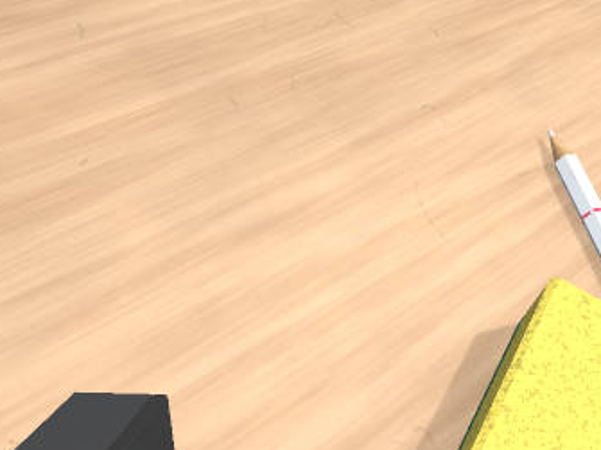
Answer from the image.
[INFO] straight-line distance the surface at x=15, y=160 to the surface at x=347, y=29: 13cm
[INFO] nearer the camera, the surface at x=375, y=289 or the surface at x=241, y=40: the surface at x=375, y=289
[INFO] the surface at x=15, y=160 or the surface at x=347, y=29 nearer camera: the surface at x=15, y=160
